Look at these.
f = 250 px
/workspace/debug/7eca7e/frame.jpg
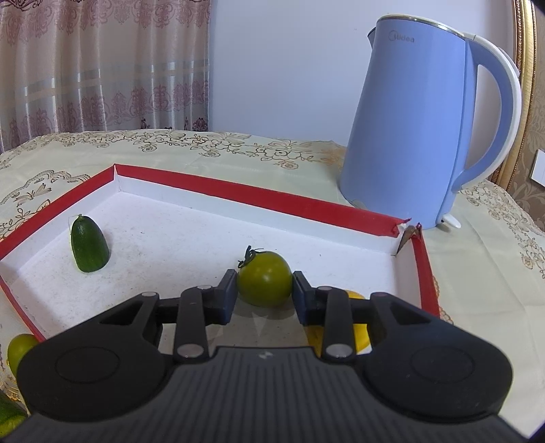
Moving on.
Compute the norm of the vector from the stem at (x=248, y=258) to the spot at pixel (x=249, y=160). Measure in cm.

25.2 cm.

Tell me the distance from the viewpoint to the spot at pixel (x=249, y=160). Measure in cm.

36.9 cm.

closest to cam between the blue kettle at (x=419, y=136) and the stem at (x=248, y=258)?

The stem.

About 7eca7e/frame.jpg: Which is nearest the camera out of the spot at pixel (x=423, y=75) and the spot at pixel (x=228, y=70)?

The spot at pixel (x=423, y=75).

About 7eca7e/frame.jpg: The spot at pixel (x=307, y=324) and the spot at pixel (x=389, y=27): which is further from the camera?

The spot at pixel (x=389, y=27).

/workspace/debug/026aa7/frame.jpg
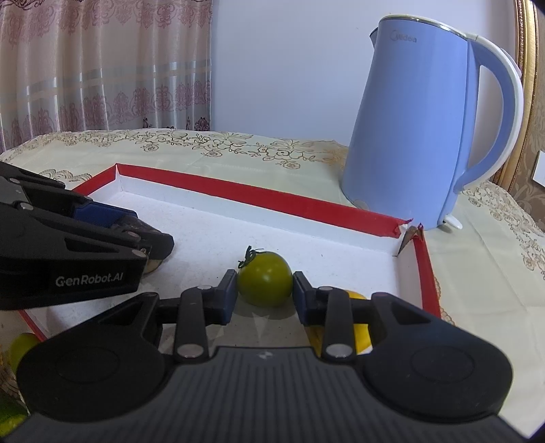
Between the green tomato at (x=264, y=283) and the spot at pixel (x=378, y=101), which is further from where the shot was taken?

The spot at pixel (x=378, y=101).

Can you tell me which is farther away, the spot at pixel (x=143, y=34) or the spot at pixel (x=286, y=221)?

The spot at pixel (x=143, y=34).

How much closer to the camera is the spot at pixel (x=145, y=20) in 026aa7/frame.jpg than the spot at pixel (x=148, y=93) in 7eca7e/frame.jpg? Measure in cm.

22.4 cm.

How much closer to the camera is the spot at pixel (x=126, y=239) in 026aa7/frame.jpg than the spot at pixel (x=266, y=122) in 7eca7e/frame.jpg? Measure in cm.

95.4 cm.

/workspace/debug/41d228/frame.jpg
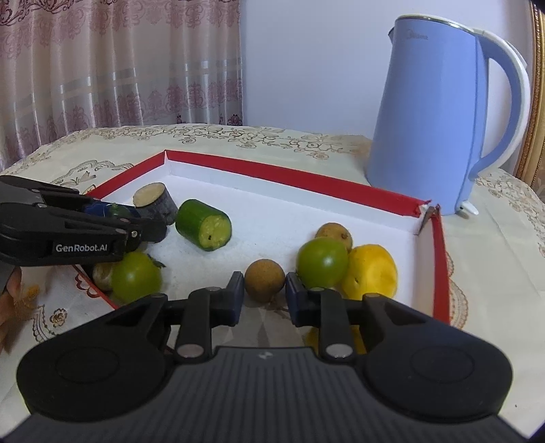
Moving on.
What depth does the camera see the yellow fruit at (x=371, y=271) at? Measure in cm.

14.5 cm.

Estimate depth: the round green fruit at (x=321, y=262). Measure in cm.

14.7 cm.

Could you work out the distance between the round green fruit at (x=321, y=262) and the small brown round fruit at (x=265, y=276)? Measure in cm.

3.6 cm.

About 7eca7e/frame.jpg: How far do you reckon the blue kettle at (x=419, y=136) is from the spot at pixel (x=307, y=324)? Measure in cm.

21.6 cm.

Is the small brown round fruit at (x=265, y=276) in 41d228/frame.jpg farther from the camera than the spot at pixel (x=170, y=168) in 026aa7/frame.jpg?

No.

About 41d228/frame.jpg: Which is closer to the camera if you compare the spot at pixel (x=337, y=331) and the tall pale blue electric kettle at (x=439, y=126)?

The spot at pixel (x=337, y=331).

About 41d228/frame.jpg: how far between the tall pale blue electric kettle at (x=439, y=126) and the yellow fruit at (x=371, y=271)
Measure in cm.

18.9 cm.

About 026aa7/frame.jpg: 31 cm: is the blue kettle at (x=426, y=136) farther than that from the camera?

No.

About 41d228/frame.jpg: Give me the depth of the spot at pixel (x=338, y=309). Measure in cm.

7.9 cm.

